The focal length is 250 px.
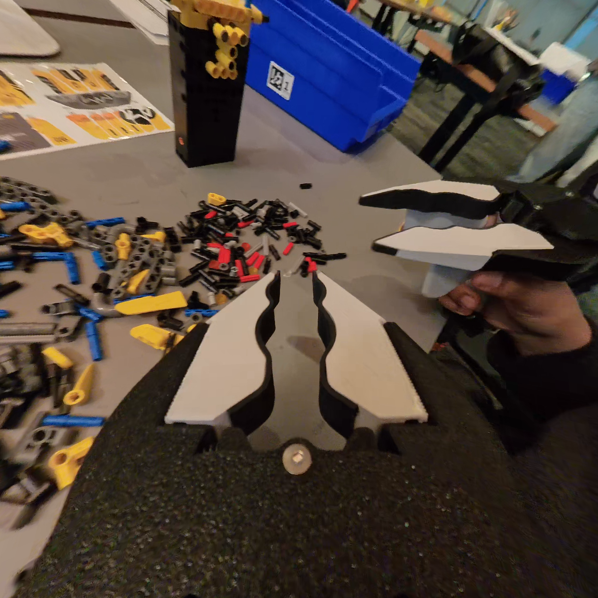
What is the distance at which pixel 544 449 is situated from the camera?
190 millimetres

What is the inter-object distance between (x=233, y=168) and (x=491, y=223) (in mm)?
254

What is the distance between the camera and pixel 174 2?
15.9 centimetres

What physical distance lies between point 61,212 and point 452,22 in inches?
200.94

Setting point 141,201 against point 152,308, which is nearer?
point 152,308

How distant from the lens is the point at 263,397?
0.070m

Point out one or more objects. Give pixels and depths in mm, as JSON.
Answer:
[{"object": "grey table", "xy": [323, 162], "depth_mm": 353}, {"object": "long black axle", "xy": [323, 256], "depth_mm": 247}, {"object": "blue bin", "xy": [323, 74], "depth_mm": 327}, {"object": "yellow assembly", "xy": [223, 42], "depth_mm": 177}, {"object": "black upright stand", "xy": [207, 106], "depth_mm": 221}, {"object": "printed sheet", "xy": [81, 103], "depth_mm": 249}]

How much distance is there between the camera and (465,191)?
187 mm

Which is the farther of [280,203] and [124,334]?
[280,203]

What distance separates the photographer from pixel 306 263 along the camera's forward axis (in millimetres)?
234

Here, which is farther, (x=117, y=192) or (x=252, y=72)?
(x=252, y=72)

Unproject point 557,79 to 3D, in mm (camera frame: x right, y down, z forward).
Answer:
(1546, -1311, 1499)

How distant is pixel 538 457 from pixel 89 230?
1.213 feet

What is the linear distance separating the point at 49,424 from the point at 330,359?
0.476ft

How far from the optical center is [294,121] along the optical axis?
386 mm

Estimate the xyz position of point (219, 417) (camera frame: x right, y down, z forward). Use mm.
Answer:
(-20, 30, 64)

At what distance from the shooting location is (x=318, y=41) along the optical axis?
307 millimetres

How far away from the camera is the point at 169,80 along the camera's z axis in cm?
32.4
